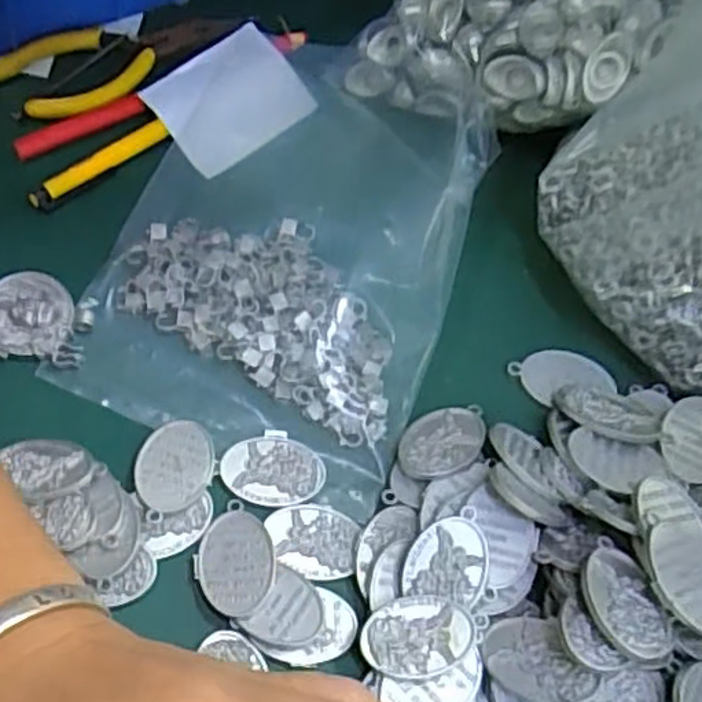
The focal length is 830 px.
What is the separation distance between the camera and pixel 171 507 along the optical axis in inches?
12.24

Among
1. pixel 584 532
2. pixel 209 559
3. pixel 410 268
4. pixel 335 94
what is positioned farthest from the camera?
pixel 335 94

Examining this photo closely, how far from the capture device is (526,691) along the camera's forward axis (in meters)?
0.296

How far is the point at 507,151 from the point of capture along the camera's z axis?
0.437m

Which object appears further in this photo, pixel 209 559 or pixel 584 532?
pixel 584 532

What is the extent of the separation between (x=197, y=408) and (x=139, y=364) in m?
0.031

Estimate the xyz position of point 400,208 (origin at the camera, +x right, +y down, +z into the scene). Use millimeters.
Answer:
(19, -61, 382)

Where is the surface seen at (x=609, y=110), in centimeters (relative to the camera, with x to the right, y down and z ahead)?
(10.2, -9.6, 37.6)

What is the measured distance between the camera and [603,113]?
0.376 metres

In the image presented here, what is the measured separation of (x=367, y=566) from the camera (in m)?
0.320

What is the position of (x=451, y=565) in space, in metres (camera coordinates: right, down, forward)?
(0.037, 0.082, 0.314)

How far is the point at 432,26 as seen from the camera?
40.2 cm

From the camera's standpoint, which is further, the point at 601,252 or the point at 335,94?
the point at 335,94

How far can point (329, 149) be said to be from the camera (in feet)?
1.337

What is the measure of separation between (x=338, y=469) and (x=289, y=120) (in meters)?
0.185

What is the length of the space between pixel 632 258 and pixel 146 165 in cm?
21.5

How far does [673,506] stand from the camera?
0.329 m

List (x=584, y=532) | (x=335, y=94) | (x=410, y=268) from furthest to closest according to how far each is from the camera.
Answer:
1. (x=335, y=94)
2. (x=410, y=268)
3. (x=584, y=532)

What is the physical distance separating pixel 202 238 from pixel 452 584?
18.3cm

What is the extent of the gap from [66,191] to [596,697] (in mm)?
301

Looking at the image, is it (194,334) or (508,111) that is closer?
(194,334)

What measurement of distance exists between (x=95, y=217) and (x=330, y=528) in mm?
174

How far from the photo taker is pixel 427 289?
0.377 m
